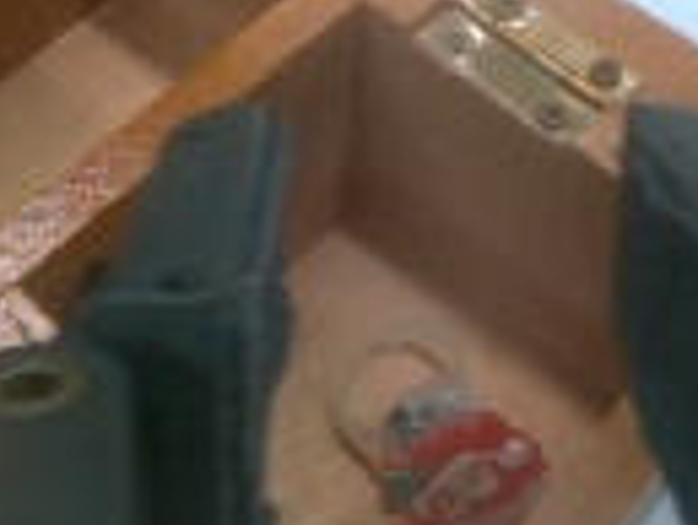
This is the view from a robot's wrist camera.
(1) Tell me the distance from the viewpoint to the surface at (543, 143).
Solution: 5.5 in.
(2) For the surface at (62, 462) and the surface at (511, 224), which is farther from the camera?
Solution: The surface at (511, 224).
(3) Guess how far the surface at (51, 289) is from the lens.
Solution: 5.3 in.
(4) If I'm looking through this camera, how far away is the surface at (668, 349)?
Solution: 3.4 in.
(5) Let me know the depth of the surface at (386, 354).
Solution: 6.9 in.
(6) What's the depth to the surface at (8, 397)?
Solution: 2.8 in.
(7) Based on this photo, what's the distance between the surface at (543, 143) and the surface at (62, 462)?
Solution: 3.5 in.
